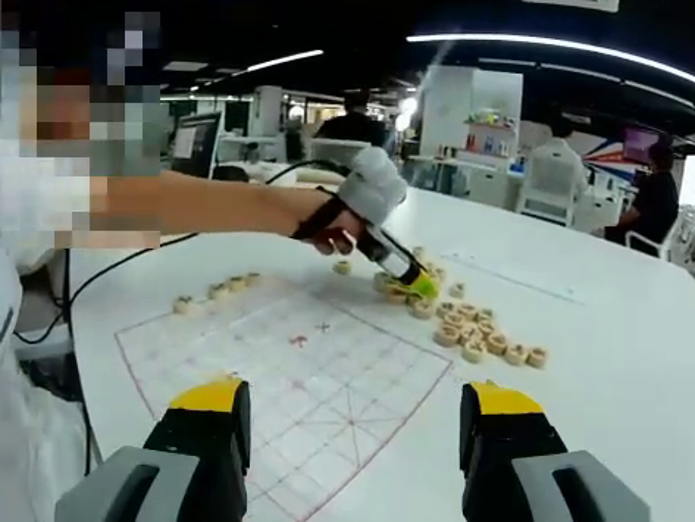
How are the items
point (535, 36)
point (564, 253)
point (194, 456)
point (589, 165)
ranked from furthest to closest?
1. point (589, 165)
2. point (535, 36)
3. point (564, 253)
4. point (194, 456)

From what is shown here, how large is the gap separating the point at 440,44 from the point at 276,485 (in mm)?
5433

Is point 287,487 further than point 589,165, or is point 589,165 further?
point 589,165

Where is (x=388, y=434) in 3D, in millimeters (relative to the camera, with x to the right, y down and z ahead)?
(31, 138, 216)

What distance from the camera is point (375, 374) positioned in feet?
0.919

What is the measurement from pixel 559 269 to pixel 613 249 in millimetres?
401

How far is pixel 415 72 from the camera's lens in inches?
181.77

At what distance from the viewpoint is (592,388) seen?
23.5 cm

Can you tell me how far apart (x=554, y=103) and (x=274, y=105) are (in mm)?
5037

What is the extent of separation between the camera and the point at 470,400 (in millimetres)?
99

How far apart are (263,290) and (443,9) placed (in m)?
3.824

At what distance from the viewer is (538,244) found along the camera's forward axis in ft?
2.197

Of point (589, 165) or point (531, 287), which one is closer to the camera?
point (531, 287)

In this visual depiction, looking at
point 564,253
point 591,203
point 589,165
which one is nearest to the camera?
point 564,253

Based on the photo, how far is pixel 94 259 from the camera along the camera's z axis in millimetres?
431

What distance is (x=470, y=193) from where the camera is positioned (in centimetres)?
315.2

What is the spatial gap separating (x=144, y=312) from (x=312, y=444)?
26.8cm

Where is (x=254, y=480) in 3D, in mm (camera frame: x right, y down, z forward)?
(-64, 153, 168)

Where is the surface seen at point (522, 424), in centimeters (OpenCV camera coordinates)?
(5.4, 5.2, 7.6)

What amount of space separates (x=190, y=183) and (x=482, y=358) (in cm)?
37.1

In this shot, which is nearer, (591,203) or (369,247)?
(369,247)

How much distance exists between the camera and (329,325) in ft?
1.149

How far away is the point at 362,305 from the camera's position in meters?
0.396
